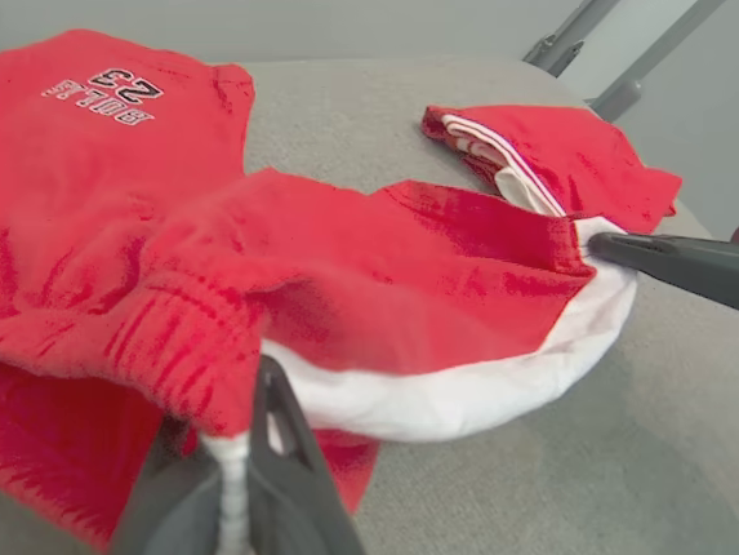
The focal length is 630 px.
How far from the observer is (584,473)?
0.366 m

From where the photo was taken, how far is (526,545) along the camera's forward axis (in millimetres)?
315

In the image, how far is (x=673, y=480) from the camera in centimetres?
40.6

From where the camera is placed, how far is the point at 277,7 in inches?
30.25

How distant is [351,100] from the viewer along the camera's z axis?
1.634ft

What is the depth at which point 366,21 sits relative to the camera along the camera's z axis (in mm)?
875

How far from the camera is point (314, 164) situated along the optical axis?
41.2 centimetres

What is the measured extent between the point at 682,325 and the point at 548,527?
240 mm

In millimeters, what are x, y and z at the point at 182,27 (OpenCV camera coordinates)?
(-211, -284, 715)

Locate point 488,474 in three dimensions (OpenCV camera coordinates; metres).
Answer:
(0.058, 0.098, 0.326)

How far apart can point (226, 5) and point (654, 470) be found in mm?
626

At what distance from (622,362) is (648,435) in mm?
49

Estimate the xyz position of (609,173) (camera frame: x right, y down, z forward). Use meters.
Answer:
(0.175, -0.077, 0.523)

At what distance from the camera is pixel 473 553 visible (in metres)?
0.295

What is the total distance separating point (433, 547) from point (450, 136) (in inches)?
12.40

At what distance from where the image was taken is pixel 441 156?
50.1 centimetres
